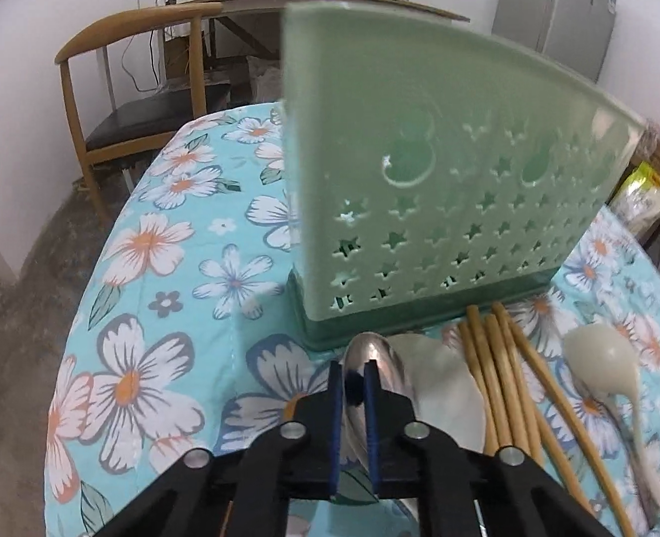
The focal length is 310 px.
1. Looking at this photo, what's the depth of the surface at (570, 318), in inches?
6.4 inches
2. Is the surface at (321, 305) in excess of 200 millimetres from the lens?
no
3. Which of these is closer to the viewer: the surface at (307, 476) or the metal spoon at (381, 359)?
the surface at (307, 476)
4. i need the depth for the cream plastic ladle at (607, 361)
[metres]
0.118 metres
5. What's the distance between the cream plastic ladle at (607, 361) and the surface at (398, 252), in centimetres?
14.4 centimetres
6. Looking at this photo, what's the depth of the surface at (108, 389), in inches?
4.4 inches
